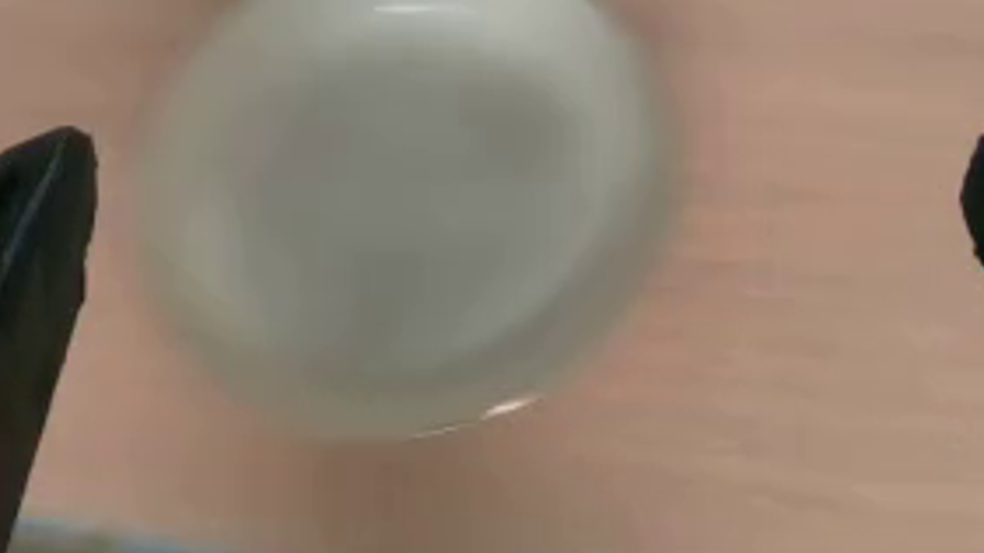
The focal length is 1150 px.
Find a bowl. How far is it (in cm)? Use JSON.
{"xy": [407, 145], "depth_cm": 35.3}
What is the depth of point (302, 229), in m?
0.344
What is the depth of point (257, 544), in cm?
31.9
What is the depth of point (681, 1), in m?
0.359
